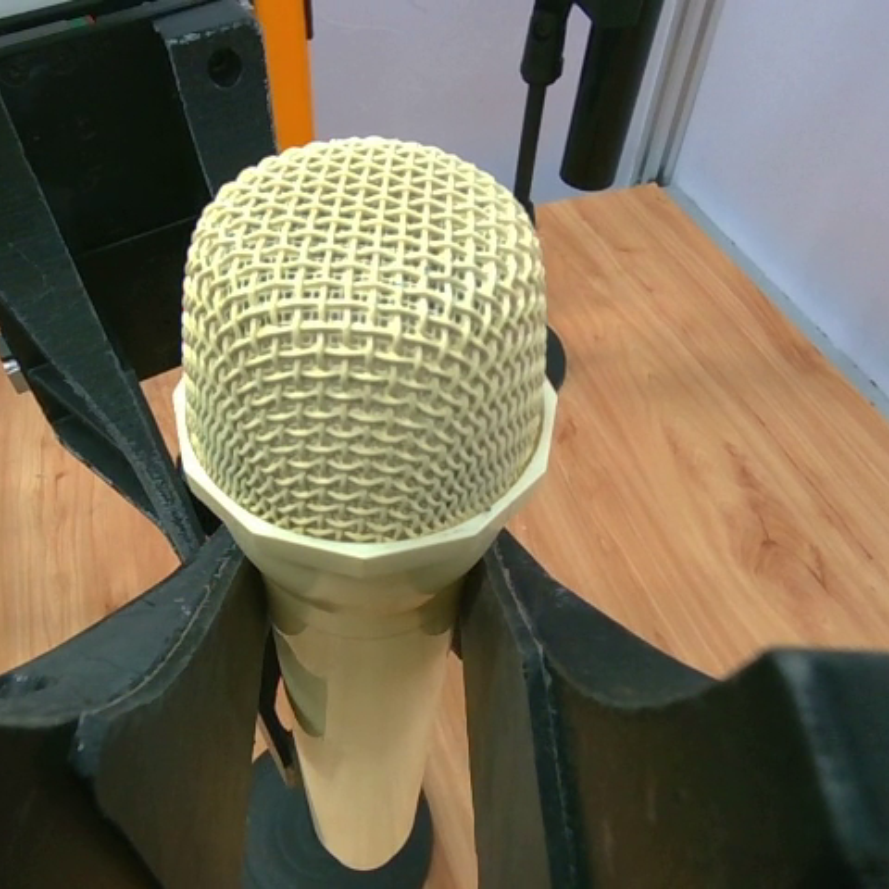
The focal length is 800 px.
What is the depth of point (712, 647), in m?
0.49
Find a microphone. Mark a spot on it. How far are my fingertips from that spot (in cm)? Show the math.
Where the fingertips would meet: pixel (330, 536), depth ≈ 14.9 cm
Microphone: pixel (367, 397), depth ≈ 8.1 cm
Ahead = object depth − fingertip depth = 8.1 − 14.9 = -6.8 cm
Right of the fingertips ≈ 0.6 cm
Down from the fingertips ≈ -2.2 cm
Straight-line distance = √(ahead² + right² + down²) = √((-6.8)² + 0.6² + (-2.2)²) = 7.2 cm
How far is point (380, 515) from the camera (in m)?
0.09
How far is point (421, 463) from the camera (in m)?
0.09
